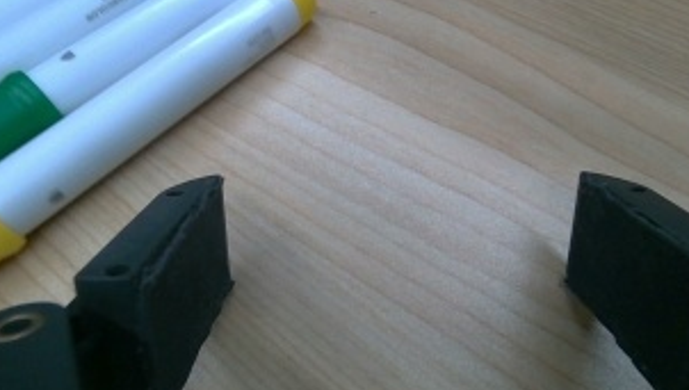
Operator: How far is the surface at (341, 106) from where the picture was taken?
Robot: 12cm
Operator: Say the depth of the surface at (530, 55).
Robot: 13cm
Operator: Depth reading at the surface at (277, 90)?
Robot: 13cm
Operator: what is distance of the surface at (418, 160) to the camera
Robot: 12cm
